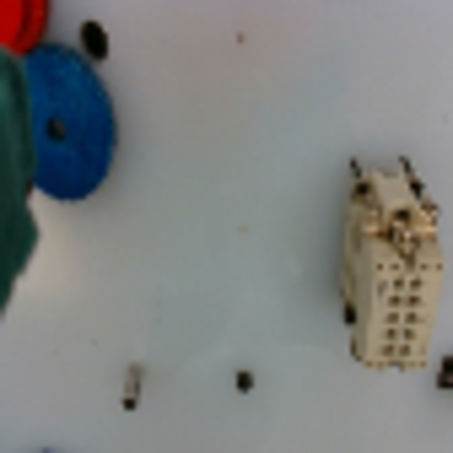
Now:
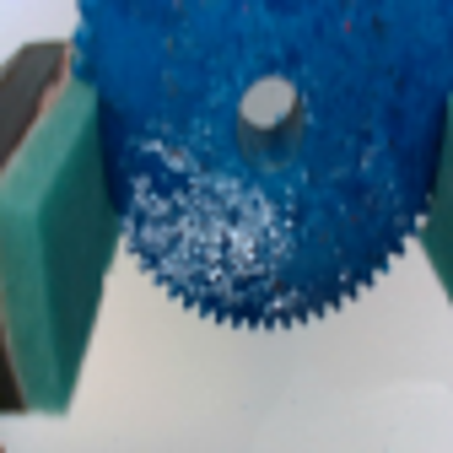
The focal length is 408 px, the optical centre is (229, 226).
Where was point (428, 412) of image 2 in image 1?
out of view
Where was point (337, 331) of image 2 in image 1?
out of view
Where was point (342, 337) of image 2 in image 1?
out of view
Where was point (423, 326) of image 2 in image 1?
out of view
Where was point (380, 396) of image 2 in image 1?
out of view
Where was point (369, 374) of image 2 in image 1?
out of view
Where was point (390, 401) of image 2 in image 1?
out of view
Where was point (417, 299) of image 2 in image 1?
out of view
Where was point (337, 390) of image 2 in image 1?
out of view
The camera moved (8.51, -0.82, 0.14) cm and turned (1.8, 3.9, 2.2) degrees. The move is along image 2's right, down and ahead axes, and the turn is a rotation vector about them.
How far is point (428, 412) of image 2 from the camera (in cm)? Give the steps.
In image 1: out of view, so can't triangulate
Depth ≈ 30.7 cm
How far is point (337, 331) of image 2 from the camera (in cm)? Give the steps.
In image 1: out of view, so can't triangulate
Depth ≈ 28.8 cm
